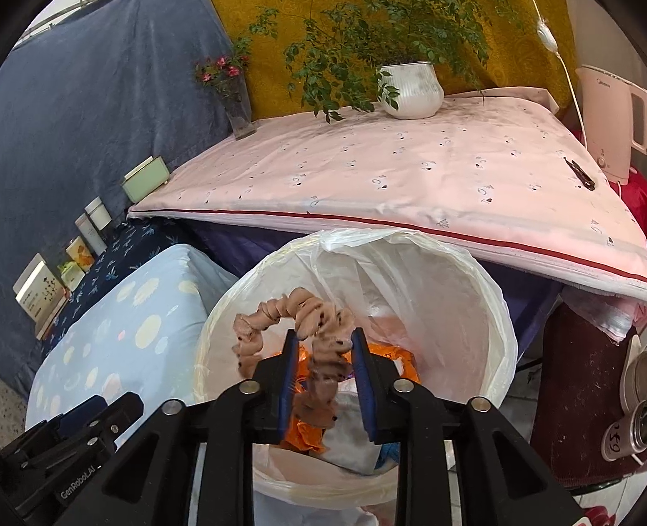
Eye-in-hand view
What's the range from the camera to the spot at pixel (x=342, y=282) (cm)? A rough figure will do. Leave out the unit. 30
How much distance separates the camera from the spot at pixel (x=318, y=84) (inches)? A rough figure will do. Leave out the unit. 18
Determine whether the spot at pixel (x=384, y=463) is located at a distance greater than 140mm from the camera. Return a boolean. true
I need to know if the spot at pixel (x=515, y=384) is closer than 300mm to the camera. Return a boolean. false
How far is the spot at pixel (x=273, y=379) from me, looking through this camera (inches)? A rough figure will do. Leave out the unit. 3
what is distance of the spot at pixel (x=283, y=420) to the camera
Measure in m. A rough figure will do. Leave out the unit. 0.07
